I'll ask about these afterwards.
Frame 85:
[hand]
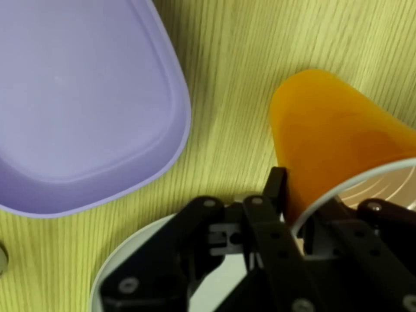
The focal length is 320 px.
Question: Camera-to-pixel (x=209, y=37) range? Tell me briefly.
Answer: The depth is 8.7 in.

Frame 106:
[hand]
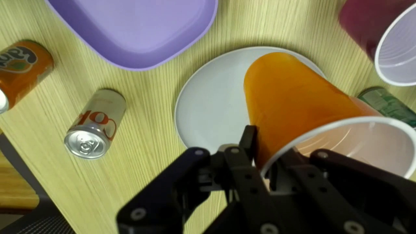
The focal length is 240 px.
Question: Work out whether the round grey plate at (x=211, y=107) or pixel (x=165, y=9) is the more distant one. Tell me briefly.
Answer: I'd go with the round grey plate at (x=211, y=107).

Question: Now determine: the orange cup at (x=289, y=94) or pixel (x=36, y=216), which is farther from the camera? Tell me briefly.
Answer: It's pixel (x=36, y=216).

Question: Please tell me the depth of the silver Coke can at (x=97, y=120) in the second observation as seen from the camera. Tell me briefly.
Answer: It's 12.6 in away.

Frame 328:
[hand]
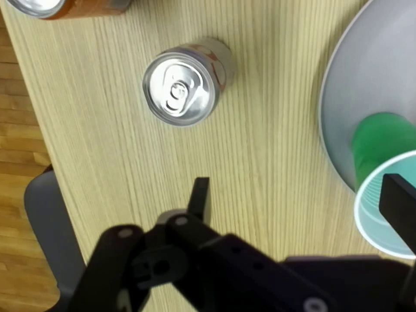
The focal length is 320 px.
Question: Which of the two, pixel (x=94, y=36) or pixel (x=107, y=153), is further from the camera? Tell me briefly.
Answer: I think pixel (x=107, y=153).

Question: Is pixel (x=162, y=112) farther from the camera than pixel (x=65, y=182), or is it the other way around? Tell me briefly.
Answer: That's pixel (x=65, y=182).

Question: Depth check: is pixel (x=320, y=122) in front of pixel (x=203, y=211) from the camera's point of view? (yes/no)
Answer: no

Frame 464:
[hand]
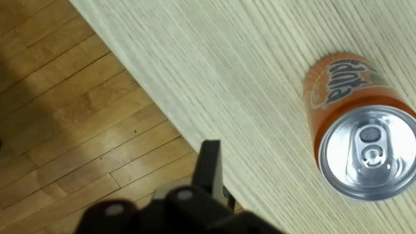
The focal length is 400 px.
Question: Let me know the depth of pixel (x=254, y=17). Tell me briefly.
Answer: Looks like 11.0 in.

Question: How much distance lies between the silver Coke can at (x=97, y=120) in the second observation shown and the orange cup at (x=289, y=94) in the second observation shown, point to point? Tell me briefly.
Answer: Around 10.5 in.

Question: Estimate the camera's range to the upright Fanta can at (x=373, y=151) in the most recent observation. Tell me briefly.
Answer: Roughly 7.4 in.

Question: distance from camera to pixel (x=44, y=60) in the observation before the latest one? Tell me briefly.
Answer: It's about 14.2 in away.

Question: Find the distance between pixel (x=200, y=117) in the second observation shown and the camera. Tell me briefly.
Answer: Somewhere near 16.3 in.

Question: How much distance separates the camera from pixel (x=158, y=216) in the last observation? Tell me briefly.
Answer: Roughly 4.6 in from the viewpoint.

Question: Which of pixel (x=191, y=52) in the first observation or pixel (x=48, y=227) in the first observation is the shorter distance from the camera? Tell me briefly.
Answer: Pixel (x=191, y=52) in the first observation is closer.

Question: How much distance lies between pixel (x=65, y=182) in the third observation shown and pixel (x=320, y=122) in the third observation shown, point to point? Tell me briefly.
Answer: ~12.4 in

